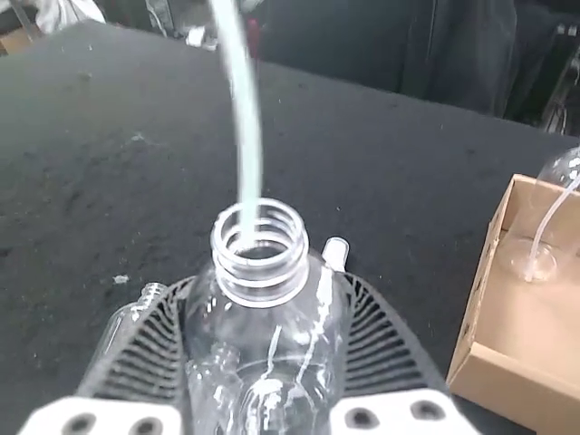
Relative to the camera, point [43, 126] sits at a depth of 0.425 m.
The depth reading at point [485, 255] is 0.272 m.
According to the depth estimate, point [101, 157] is 0.385 m from the camera.
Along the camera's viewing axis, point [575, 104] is 1.477 m out.
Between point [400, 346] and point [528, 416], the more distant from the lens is point [528, 416].
